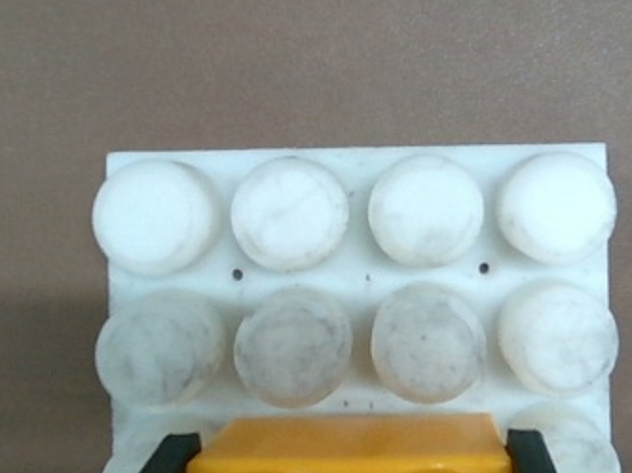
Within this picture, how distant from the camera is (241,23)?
18.9cm

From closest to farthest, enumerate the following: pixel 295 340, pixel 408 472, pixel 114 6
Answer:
pixel 408 472 → pixel 295 340 → pixel 114 6

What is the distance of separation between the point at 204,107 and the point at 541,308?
3.85 inches

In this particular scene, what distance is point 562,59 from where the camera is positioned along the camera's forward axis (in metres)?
0.18

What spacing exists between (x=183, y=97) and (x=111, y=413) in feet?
0.27

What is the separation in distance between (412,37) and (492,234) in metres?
0.06

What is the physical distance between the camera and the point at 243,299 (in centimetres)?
18.7

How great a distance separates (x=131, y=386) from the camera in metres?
0.18

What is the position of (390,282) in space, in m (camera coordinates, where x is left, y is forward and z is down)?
(-0.019, 0.183, 0.011)

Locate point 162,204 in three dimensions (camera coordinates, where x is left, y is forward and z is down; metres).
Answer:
(0.034, 0.172, -0.008)

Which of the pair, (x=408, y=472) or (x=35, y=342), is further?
(x=35, y=342)

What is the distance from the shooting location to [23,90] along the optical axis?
19.5cm

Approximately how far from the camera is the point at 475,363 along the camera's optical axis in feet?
0.55

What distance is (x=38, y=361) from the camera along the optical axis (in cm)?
20.1

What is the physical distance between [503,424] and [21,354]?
124mm

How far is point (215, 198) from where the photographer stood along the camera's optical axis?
18.0 cm

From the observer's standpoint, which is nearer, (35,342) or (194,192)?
(194,192)

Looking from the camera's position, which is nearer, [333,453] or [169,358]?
[333,453]

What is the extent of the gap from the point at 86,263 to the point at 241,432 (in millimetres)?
65

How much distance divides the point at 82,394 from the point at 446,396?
0.312ft

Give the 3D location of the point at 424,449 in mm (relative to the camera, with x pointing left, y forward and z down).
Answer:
(-22, 148, 42)

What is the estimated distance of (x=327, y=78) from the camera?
0.617ft

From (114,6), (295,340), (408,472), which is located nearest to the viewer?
(408,472)
